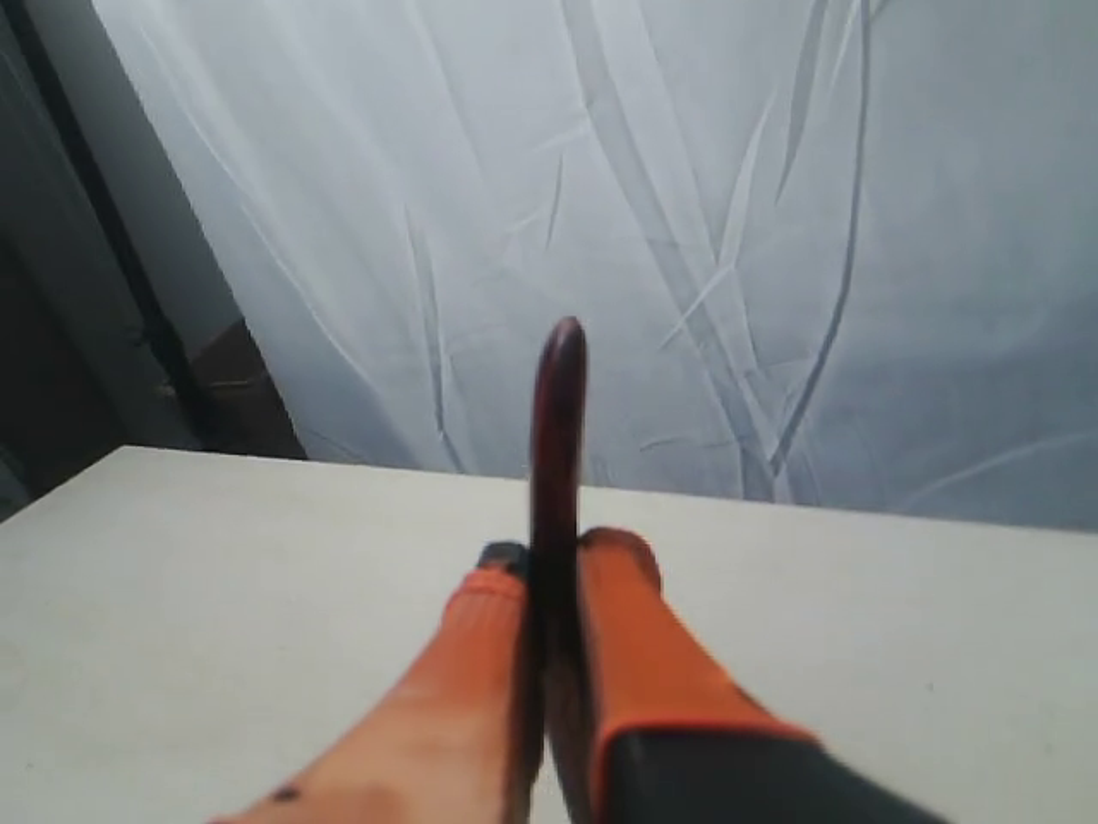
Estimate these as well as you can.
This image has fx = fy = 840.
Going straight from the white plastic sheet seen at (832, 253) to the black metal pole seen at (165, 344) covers 65.7 cm.
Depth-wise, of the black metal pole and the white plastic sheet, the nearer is the white plastic sheet.
